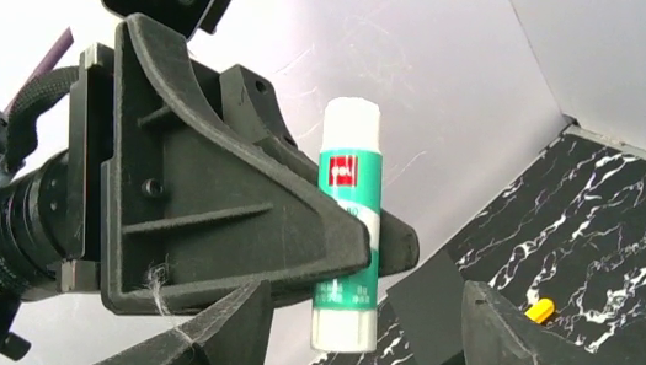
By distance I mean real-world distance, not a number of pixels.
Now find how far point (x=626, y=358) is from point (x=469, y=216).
32.6 centimeters
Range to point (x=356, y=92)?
68.5 centimeters
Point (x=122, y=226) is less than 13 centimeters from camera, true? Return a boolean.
false
